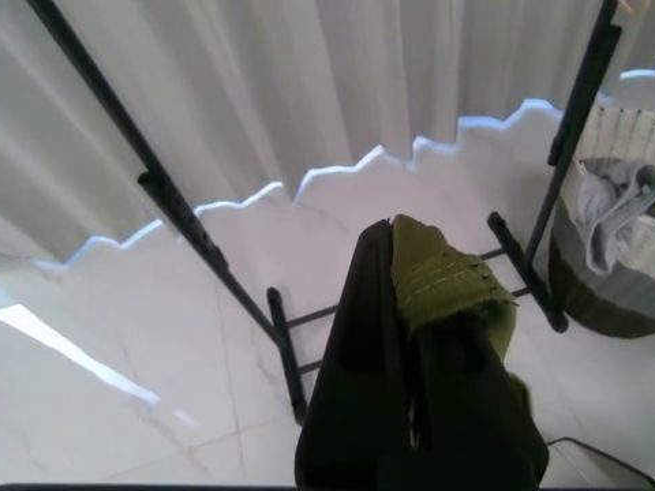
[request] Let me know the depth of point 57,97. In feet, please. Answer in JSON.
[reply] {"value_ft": 3.6}
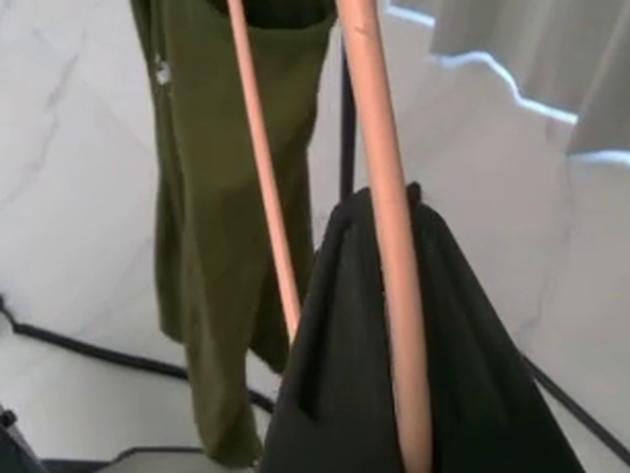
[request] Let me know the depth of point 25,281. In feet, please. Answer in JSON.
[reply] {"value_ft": 4.2}
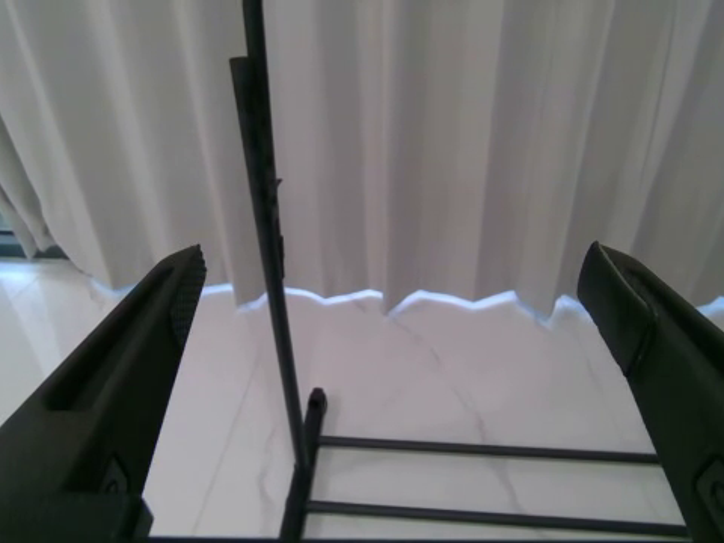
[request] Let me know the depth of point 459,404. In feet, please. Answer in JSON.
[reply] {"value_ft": 3.5}
